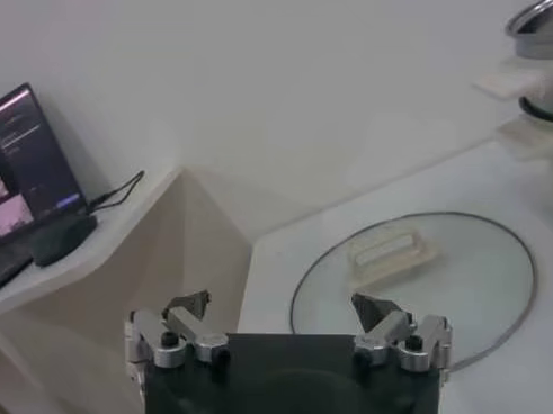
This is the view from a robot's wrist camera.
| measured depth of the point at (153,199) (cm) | 57.5 |
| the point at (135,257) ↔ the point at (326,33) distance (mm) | 576 |
